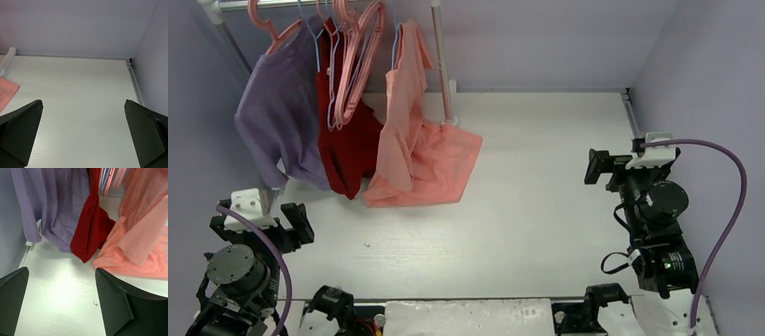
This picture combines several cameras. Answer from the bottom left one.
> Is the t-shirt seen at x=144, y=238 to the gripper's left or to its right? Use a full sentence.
Relative to the gripper, the t-shirt seen at x=144, y=238 is on the right.
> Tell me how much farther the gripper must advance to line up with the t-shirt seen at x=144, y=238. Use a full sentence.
Along the tool axis, the t-shirt seen at x=144, y=238 sits beyond the tool tip by 16.7 cm.
